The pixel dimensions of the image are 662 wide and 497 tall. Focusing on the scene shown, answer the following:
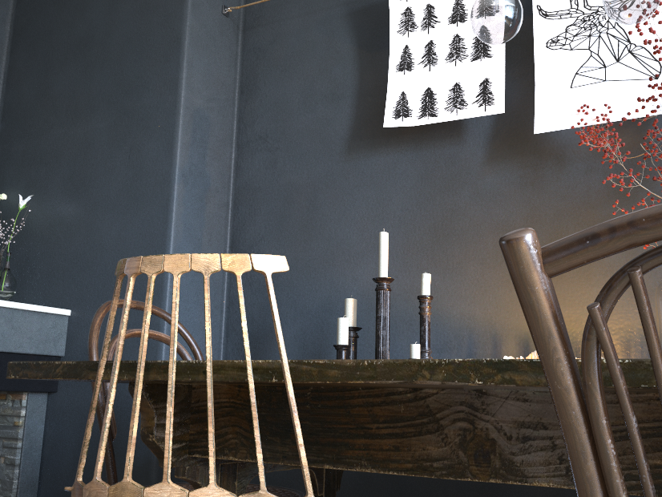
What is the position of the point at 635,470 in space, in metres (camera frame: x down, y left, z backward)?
(0.29, -0.40, -0.92)

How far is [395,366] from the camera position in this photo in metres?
0.86

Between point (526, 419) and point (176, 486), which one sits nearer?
point (176, 486)

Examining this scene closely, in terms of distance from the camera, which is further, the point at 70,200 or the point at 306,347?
the point at 70,200

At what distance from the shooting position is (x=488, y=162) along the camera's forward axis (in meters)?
2.20

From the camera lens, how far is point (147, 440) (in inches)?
49.7

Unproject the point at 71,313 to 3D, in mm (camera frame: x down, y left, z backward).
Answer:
(239, 961, -2636)

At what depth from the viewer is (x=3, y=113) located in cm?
313

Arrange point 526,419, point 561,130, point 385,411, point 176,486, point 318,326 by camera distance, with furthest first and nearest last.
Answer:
point 318,326 → point 561,130 → point 385,411 → point 526,419 → point 176,486

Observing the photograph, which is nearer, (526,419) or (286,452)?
(526,419)

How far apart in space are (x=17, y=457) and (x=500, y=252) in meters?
1.79

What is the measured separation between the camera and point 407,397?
3.64 feet

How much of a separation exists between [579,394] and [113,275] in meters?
2.23

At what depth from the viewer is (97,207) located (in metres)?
2.67

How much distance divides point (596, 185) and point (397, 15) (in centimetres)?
87

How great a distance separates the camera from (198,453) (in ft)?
4.28

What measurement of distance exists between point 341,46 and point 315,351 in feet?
3.61

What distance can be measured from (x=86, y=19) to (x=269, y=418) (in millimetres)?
2283

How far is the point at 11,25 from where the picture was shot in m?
3.23

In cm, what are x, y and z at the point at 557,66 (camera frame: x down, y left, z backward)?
(-52, -65, -204)

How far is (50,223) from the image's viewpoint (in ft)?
9.21

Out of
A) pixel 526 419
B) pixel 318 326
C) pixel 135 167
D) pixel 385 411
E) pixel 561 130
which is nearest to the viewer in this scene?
pixel 526 419

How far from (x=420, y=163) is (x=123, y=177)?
1.10m
